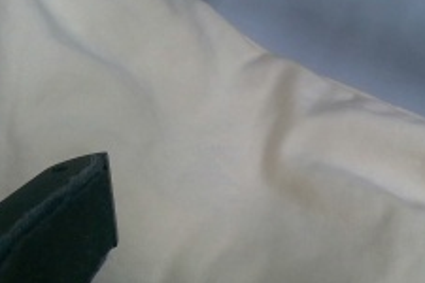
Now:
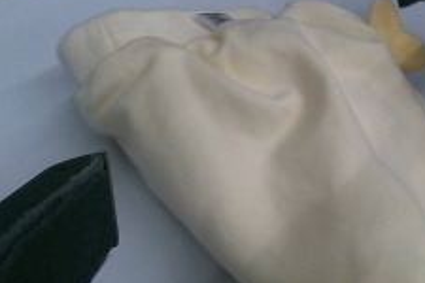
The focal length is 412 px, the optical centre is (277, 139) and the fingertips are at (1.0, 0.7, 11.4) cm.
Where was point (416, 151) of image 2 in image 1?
[150, 40]
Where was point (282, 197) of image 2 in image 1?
out of view
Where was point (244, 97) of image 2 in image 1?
out of view
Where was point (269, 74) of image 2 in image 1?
out of view
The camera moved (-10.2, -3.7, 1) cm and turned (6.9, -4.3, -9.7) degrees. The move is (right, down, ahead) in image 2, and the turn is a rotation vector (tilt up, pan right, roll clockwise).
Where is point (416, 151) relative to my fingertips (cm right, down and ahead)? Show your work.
In image 1: (150, 40)
Lens distortion: small
With the camera's turn undone = (150, 40) rotated by (-6.9, 4.3, 9.7) degrees = (199, 76)
Shift in x = 199 - 416 = -217 px
Pixels from centre = 199 - 277 = -78 px
Depth = (focal length * move right - pixels from centre * move ahead) / shift = (412 * (-10.2) - (-78) * 1) / (-217) = (-4202.4 - (-78)) / (-217) = -4124.4 / (-217) = 19.0 cm
Right of the camera = (x - centre x) * depth / focal length = (416 - 277) * 19.0 / 412 = 6.4 cm
Down from the camera = (y - centre y) * depth / focal length = (151 - 139) * 19.0 / 412 = 0.6 cm
From the fingertips = (right, down, depth) - fingertips = (6.4, 0.6, 19.0) - (1.0, 0.7, 11.4) = (5.4, -0.1, 7.6) cm
Would closing now pinch that exact spot? no
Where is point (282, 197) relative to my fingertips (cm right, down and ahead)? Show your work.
In image 1: out of view, so can't triangulate
Depth ≈ 14.6 cm
Right of the camera = (x - centre x) * depth / focal length = (282 - 277) * 14.6 / 412 = 0.2 cm
Down from the camera = (y - centre y) * depth / focal length = (197 - 139) * 14.6 / 412 = 2.1 cm
From the fingertips = (right, down, depth) - fingertips = (0.2, 2.1, 14.6) - (1.0, 0.7, 11.4) = (-0.8, 1.4, 3.2) cm
Would closing now pinch that exact spot? no
